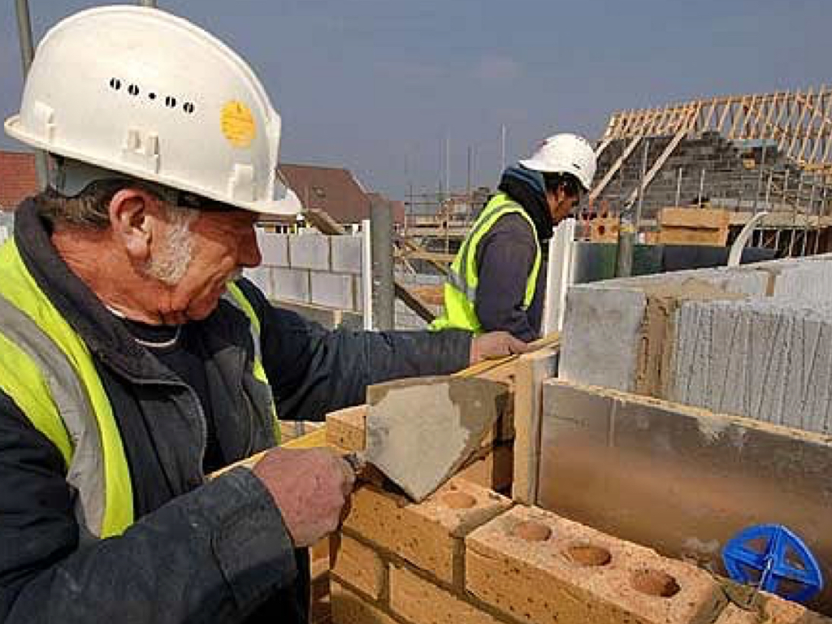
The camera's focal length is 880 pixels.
Determine the length of the white hard hat at (154, 107). Answer in cm. Approximately 28.1 centimeters
